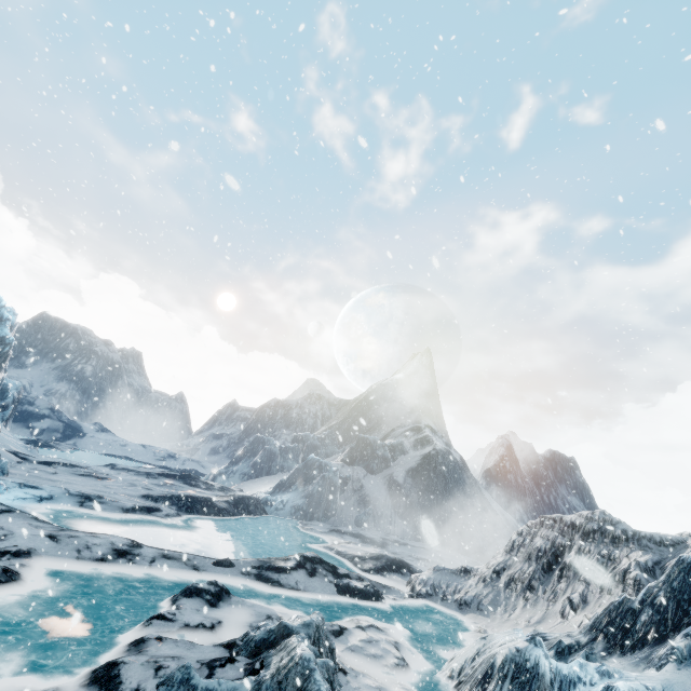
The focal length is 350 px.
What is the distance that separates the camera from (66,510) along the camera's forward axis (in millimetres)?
15930

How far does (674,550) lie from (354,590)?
40.8 ft

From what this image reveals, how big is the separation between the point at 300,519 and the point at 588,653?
84.9ft

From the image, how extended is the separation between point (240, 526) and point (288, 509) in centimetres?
934

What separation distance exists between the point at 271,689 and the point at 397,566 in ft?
51.2

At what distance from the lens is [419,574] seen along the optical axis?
658 inches

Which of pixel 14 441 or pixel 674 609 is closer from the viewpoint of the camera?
pixel 674 609

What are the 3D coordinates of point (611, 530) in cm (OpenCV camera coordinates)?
(1133, 788, 1470)

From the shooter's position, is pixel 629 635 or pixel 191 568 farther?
pixel 191 568

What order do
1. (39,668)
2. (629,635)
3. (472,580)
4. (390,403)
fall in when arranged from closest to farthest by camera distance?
(39,668) < (629,635) < (472,580) < (390,403)

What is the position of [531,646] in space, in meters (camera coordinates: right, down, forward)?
(4.23, 6.82, 7.84)

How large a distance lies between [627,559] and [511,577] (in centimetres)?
453

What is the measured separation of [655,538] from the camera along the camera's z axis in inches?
546

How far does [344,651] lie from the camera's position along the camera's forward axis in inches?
338

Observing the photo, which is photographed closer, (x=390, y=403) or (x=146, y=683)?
(x=146, y=683)

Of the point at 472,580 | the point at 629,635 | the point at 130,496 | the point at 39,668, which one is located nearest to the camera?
the point at 39,668

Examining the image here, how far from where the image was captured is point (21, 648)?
643cm

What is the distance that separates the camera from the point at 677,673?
7.80m

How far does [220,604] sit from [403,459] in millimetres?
37337

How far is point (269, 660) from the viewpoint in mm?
5965

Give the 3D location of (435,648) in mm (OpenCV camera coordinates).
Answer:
(2756, 9259, 10562)

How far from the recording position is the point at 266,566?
43.0 ft

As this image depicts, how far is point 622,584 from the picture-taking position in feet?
41.4
